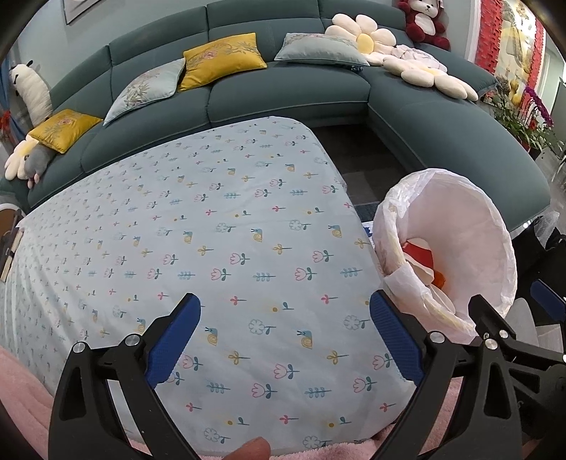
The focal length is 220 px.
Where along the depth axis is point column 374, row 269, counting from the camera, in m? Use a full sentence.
Point column 374, row 269 sits 0.232 meters from the camera.
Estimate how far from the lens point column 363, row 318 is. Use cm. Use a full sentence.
The range from the camera to point column 363, row 318 is 20.4 centimeters.
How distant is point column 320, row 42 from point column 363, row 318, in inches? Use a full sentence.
Point column 320, row 42 lies at a distance from point column 363, row 318 of about 43.6 inches.
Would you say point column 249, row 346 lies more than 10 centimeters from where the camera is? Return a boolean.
True
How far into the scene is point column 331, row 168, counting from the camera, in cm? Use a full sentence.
Measured from the camera, point column 331, row 168 is 34.1 centimeters away.
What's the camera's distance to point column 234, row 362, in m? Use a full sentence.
Measured from the camera, point column 234, row 362 is 0.187 meters away.
